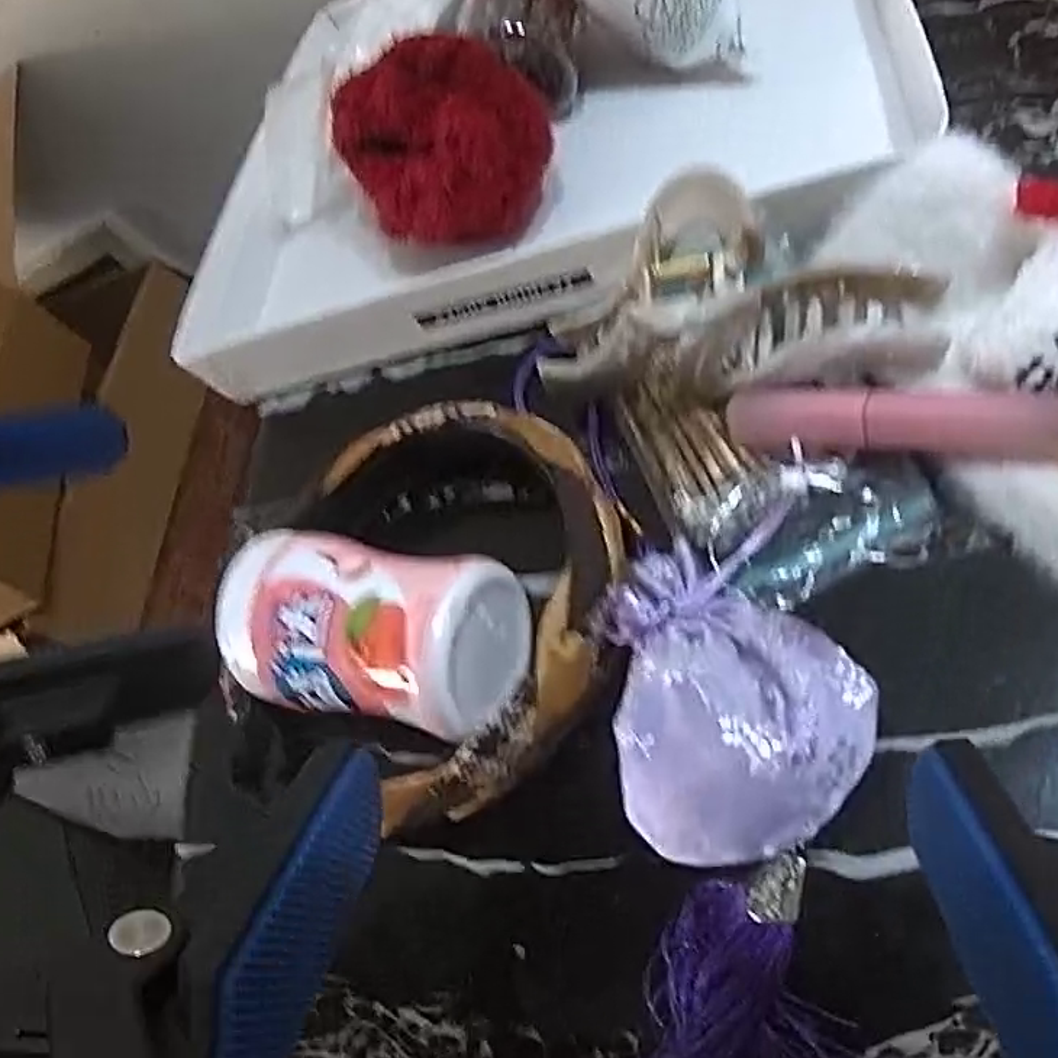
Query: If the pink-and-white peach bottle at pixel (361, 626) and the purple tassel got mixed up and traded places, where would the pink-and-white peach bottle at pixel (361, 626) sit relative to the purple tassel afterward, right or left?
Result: right
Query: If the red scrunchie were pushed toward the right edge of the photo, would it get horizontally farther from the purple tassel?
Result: no
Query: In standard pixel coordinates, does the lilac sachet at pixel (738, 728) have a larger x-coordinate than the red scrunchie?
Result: yes
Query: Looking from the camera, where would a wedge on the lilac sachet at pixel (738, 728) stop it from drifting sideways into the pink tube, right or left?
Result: right
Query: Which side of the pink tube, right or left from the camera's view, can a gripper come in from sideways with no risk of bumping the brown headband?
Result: right
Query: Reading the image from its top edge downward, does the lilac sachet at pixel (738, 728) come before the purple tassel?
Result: yes
